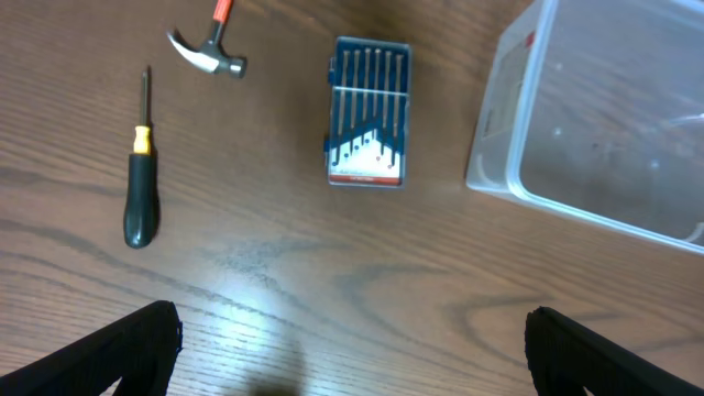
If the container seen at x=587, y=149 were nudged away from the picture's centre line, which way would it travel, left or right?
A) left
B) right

B

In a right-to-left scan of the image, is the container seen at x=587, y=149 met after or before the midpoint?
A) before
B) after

A

